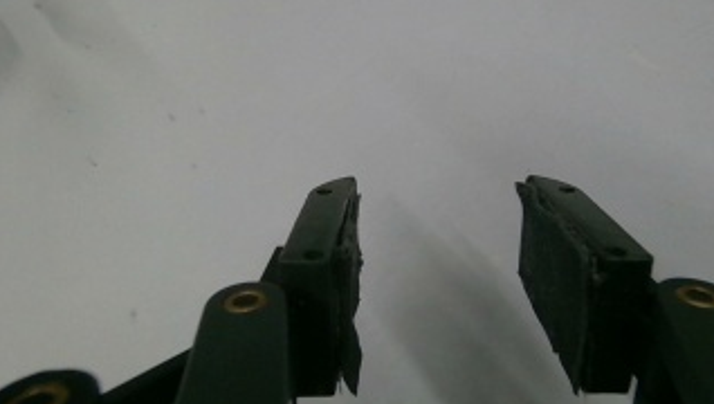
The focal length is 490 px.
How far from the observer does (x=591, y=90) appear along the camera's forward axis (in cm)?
14.2

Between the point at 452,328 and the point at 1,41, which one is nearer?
the point at 452,328

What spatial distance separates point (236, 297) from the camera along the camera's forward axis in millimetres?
71

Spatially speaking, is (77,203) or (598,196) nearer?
(598,196)

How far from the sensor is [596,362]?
7.1 cm

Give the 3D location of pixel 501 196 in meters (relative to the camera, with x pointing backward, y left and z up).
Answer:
(-0.133, -0.040, 0.002)

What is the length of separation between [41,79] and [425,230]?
151mm

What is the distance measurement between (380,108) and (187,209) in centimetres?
6.5

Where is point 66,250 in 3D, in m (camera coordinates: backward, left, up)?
(-0.150, 0.084, -0.014)

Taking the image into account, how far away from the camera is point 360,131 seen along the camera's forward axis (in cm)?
15.0

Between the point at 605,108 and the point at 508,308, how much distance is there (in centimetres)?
6.8

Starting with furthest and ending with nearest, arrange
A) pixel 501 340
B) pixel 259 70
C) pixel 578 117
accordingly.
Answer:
pixel 259 70
pixel 578 117
pixel 501 340

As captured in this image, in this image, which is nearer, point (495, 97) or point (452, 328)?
point (452, 328)

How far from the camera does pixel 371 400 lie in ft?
0.384

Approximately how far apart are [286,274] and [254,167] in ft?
0.274

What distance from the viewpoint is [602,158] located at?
0.132 metres

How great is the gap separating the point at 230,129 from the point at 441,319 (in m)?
0.089

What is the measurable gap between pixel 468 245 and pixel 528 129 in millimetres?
41

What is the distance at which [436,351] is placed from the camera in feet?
0.390

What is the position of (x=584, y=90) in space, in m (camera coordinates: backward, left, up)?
(-0.143, -0.070, 0.034)

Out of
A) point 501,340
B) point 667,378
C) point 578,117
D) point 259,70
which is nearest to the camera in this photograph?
point 667,378

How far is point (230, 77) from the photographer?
0.552ft

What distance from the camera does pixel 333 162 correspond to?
147mm
